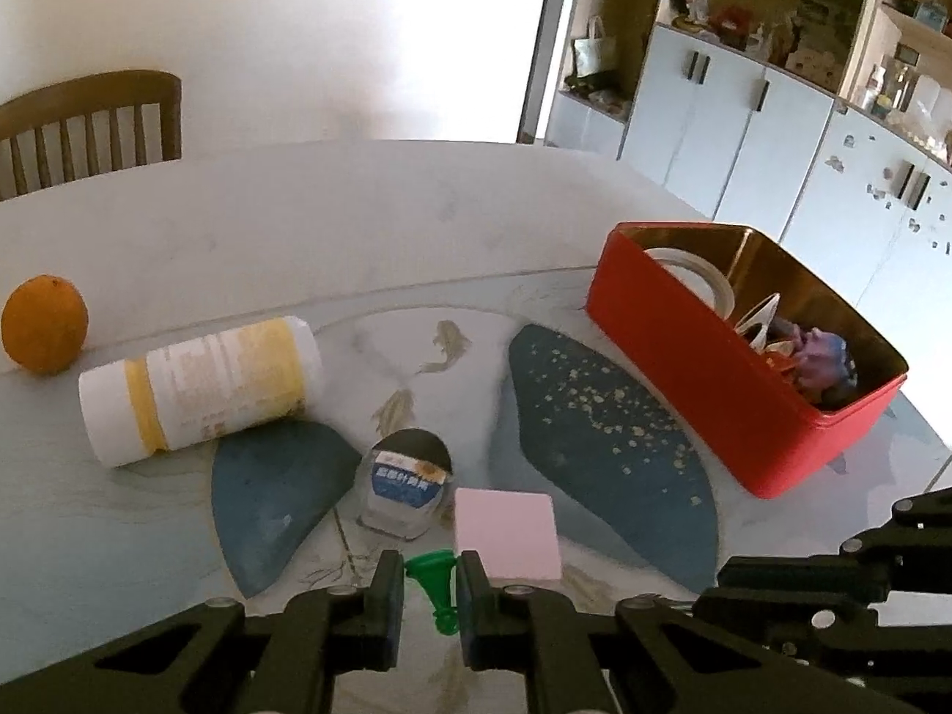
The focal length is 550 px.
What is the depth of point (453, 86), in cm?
112.0
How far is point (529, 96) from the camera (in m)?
2.711
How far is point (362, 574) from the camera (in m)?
0.206
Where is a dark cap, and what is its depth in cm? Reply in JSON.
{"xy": [408, 482], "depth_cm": 21.9}
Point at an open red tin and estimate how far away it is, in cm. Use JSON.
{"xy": [728, 376], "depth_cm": 25.7}
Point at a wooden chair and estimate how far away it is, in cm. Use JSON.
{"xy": [80, 97], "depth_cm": 73.3}
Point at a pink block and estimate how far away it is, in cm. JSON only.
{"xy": [507, 536], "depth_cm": 21.4}
